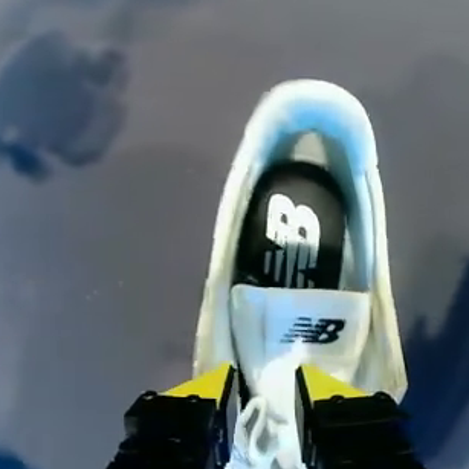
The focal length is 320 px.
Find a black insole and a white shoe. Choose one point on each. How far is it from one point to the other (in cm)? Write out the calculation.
Black insole: pixel (292, 239), depth ≈ 17.8 cm
White shoe: pixel (309, 292), depth ≈ 11.5 cm
Difference across the image ≈ 2.1 cm
Depth difference = 17.8 - 11.5 = 6.3 cm
Total distance = √(difference across the image² + depth difference²) = √(2.1² + 6.3²) = 6.6 cm
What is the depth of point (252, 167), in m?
0.135
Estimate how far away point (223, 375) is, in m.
0.095
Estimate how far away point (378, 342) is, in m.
0.116
